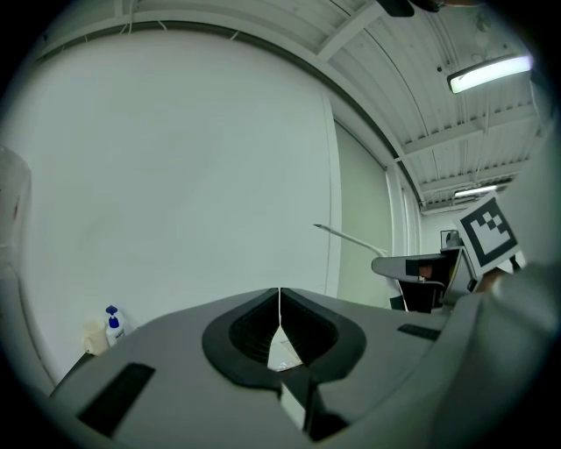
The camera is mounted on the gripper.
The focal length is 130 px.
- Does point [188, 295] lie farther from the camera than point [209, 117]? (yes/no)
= No
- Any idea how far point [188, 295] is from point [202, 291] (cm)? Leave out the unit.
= 4.6
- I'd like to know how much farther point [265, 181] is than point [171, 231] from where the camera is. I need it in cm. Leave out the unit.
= 16.7
